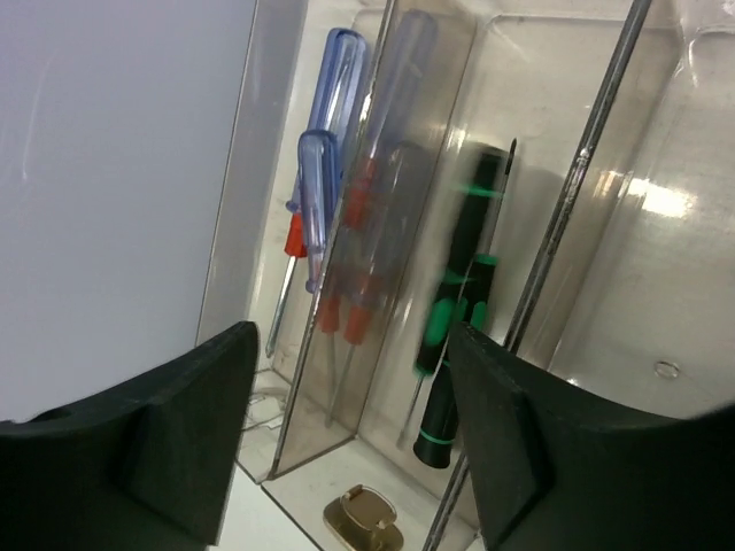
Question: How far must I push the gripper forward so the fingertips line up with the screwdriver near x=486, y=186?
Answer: Roughly 2.5in

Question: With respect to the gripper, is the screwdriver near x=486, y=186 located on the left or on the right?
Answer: Right

